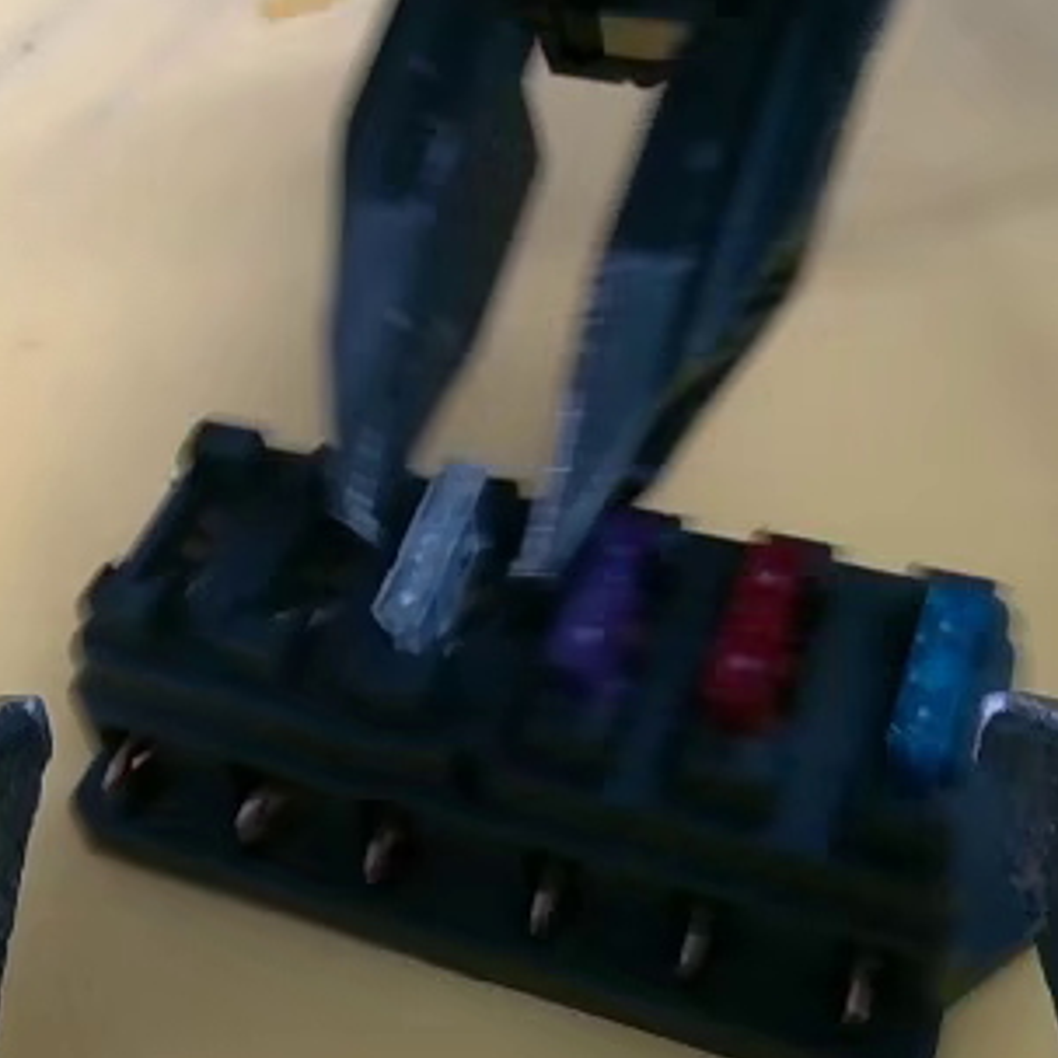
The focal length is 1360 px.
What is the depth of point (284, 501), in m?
0.144
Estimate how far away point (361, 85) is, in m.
0.137
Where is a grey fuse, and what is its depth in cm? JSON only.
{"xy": [434, 560], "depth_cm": 13.2}
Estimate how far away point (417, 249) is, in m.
0.134
